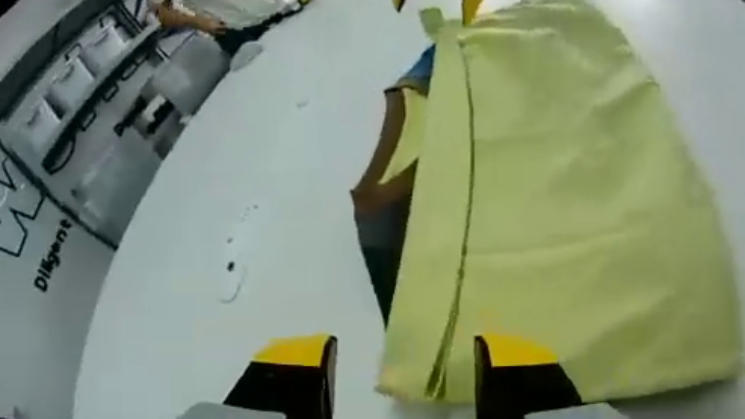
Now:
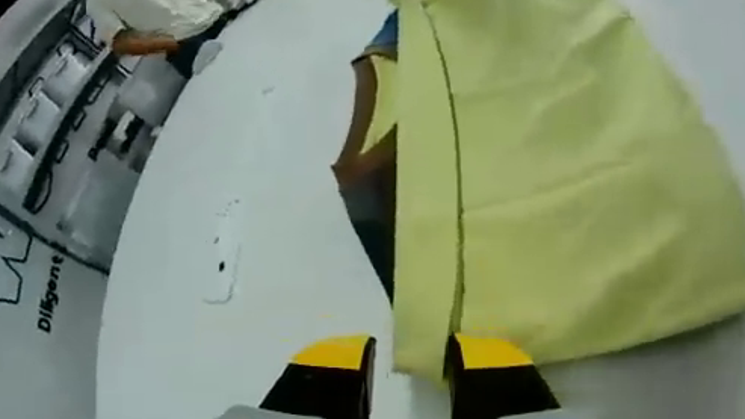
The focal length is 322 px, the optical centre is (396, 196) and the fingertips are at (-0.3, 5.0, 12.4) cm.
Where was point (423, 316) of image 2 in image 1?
[417, 341]
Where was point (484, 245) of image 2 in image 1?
[480, 289]
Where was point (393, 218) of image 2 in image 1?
[400, 250]
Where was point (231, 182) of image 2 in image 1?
[253, 188]
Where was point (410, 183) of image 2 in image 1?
[421, 220]
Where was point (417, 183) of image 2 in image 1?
[428, 221]
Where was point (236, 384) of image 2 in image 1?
[225, 380]
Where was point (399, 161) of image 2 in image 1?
[414, 195]
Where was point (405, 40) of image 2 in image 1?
[438, 77]
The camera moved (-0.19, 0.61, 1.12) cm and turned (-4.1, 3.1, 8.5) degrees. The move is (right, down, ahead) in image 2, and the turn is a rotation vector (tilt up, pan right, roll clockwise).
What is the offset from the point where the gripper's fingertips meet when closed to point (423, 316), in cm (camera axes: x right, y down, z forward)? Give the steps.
Same point in image 1: (417, 341)
Lens distortion: small
With the camera's turn undone = (417, 341) rotated by (4.1, -3.1, -8.5) degrees = (418, 310)
Disparity in y = 310 - 316 = -6 px, too small to triangulate
Depth: about 12.8 cm
Right of the camera: about 1.2 cm
Down from the camera: about 5.0 cm
Offset = (right, down, depth) - fingertips = (1.2, 5.0, 12.8) - (-0.3, 5.0, 12.4) = (1.5, 0.0, 0.4) cm
Is that point where the fingertips would close? yes
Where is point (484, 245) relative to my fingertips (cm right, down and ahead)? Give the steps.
Same point in image 1: (480, 289)
Lens distortion: too large to triangulate
Depth: about 14.0 cm
Right of the camera: about 4.0 cm
Down from the camera: about 2.2 cm
Offset = (right, down, depth) - fingertips = (4.0, 2.2, 14.0) - (-0.3, 5.0, 12.4) = (4.3, -2.8, 1.6) cm
Is that point where the fingertips would close? no
